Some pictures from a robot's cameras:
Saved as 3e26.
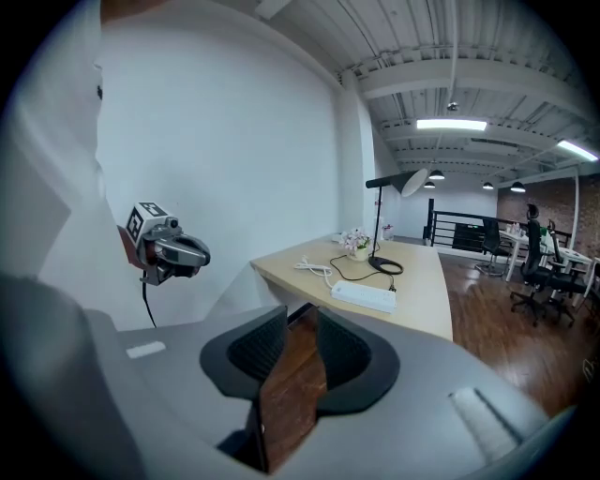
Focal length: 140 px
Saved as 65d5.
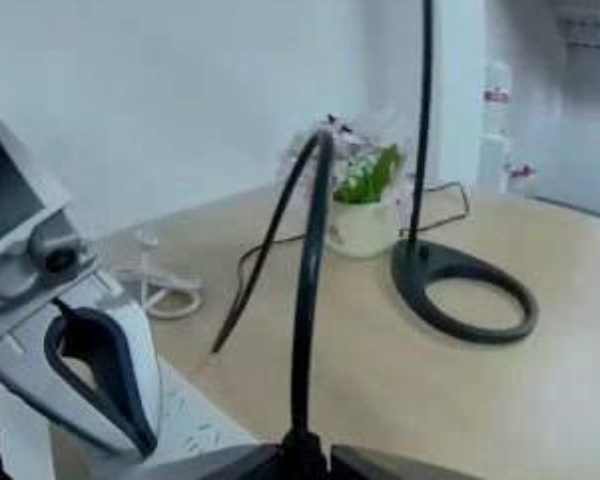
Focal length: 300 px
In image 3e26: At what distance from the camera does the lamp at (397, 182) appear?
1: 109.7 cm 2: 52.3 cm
2
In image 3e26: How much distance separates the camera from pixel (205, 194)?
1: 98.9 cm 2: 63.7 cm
2
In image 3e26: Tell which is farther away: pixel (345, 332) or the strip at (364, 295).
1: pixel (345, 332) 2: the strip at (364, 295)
2
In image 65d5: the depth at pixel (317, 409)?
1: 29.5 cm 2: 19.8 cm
2
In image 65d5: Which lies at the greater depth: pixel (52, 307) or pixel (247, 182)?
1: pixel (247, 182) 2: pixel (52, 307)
1
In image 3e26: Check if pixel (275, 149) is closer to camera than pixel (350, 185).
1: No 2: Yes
2
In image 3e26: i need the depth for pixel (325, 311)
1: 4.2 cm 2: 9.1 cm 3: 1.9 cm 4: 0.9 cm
2
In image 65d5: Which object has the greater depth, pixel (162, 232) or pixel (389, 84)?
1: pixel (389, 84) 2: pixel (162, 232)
1
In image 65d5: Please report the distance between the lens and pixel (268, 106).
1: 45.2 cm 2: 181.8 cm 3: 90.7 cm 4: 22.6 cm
3
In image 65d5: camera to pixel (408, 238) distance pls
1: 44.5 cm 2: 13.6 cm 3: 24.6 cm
1
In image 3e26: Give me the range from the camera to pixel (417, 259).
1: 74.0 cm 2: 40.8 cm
1
